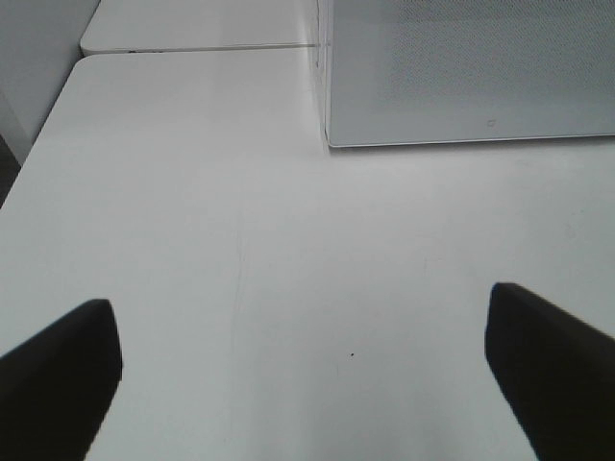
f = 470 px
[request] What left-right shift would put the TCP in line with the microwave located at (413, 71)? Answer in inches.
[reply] 4.3 right
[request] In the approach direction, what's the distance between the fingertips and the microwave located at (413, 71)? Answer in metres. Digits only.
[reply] 0.370
